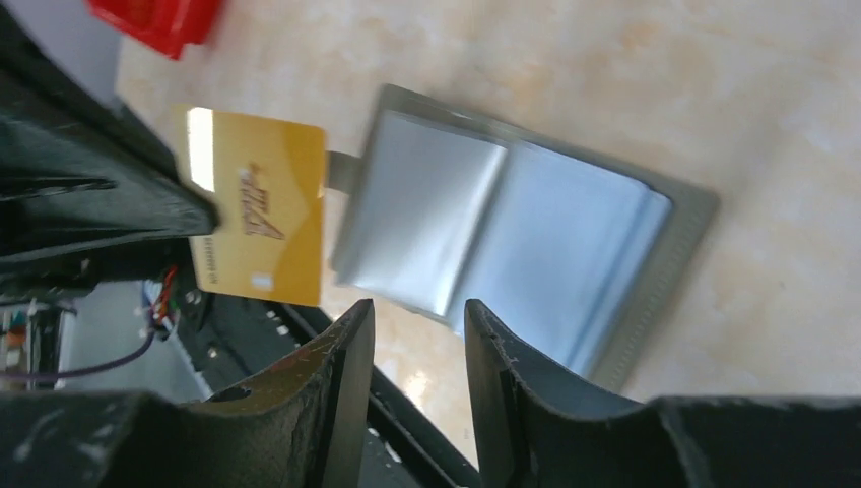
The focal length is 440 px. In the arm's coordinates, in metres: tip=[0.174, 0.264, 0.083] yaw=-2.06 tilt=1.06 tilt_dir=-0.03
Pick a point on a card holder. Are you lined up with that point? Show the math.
Card holder: at (509, 244)
Spot straight below the gripper: (507, 296)
Error right in the picture ≈ 0.001 m
Error up in the picture ≈ 0.023 m
Picture right, in the arm's axes = (cos(yaw), sin(yaw)) = (cos(-2.06), sin(-2.06)) = (-0.470, -0.883)
Picture up, in the arm's axes = (-sin(yaw), cos(yaw)) = (0.883, -0.470)
Move = error right · picture right + error up · picture up = 0.001 · (-0.470, -0.883) + 0.023 · (0.883, -0.470) = (0.020, -0.012) m
Target = tip + move = (0.174, 0.264) + (0.020, -0.012) = (0.194, 0.252) m
Distance to move = √(0.020² + (-0.012)²) = 0.023 m
Lined up (within 0.02 m)? 0.023 ≥ 0.02, so no
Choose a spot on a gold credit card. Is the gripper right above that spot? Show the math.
Gold credit card: at (258, 220)
Spot straight below the gripper: (507, 296)
Error right in the picture ≈ -0.064 m
Error up in the picture ≈ 0.031 m
Picture right, in the arm's axes = (cos(yaw), sin(yaw)) = (cos(-2.06), sin(-2.06)) = (-0.470, -0.883)
Picture up, in the arm's axes = (-sin(yaw), cos(yaw)) = (0.883, -0.470)
Move = error right · picture right + error up · picture up = -0.064 · (-0.470, -0.883) + 0.031 · (0.883, -0.470) = (0.057, 0.042) m
Target = tip + move = (0.174, 0.264) + (0.057, 0.042) = (0.231, 0.306) m
Distance to move = √(0.057² + 0.042²) = 0.071 m
Lined up (within 0.02 m)? 0.071 ≥ 0.02, so no
